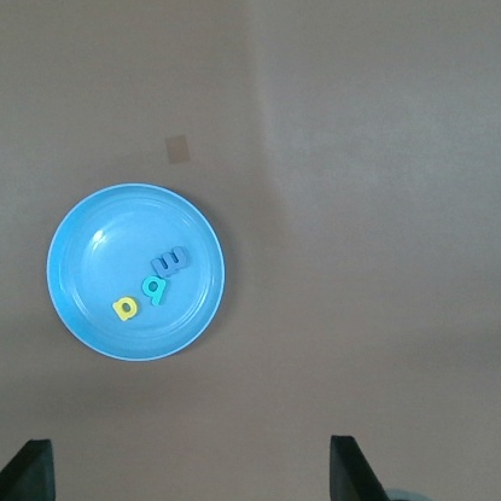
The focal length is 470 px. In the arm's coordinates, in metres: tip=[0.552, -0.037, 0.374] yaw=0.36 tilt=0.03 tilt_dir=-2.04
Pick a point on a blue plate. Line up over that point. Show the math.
Blue plate: at (127, 227)
Spot straight below the gripper: (220, 291)
Gap right in the image ~ -0.106 m
Gap up in the image ~ 0.072 m
Image right, in the arm's axes = (cos(yaw), sin(yaw)) = (cos(0.36), sin(0.36)) = (0.936, 0.352)
Image up, in the arm's axes = (-sin(yaw), cos(yaw)) = (-0.352, 0.936)
Move = gap right * image right + gap up * image up = -0.106 * (0.936, 0.352) + 0.072 * (-0.352, 0.936) = (-0.125, 0.030) m
New position = tip + move = (0.552, -0.037) + (-0.125, 0.030) = (0.427, -0.007) m
Length of the move = sqrt((-0.125)**2 + 0.030**2) = 0.129 m
Lined up before moving (within 0.02 m)? 0.129 >= 0.02, so no
